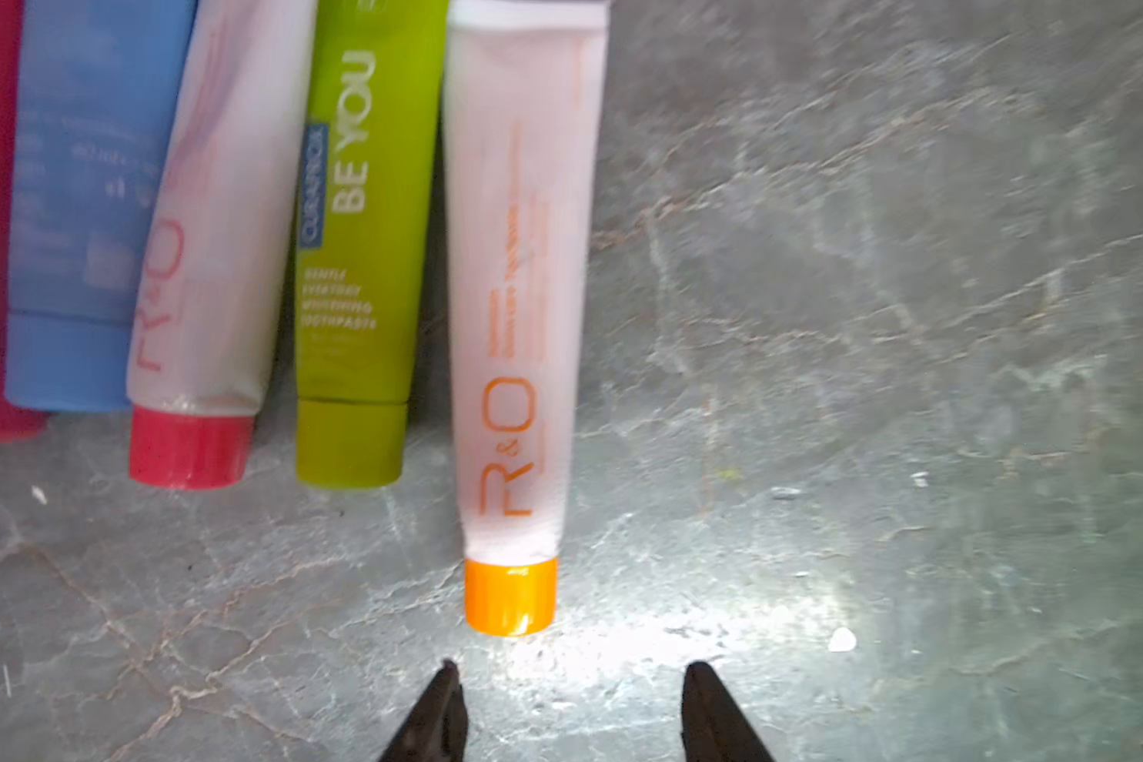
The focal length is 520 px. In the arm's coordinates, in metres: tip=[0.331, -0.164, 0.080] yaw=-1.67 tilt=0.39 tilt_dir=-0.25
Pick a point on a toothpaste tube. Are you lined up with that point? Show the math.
Toothpaste tube: at (519, 299)
Going straight down, the gripper lands at: (563, 567)
Gap right in the picture ≈ -0.012 m
Gap up in the picture ≈ 0.072 m
Picture right, in the arm's axes = (cos(yaw), sin(yaw)) = (cos(-1.67), sin(-1.67)) = (-0.099, -0.995)
Picture up, in the arm's axes = (-sin(yaw), cos(yaw)) = (0.995, -0.099)
Move = gap right × picture right + gap up × picture up = -0.012 × (-0.099, -0.995) + 0.072 × (0.995, -0.099) = (0.073, 0.005) m
New position = tip + move = (0.331, -0.164) + (0.073, 0.005) = (0.404, -0.159) m
Length of the move = √(0.073² + 0.005²) = 0.073 m
Lined up (within 0.02 m)? 0.073 ≥ 0.02, so no
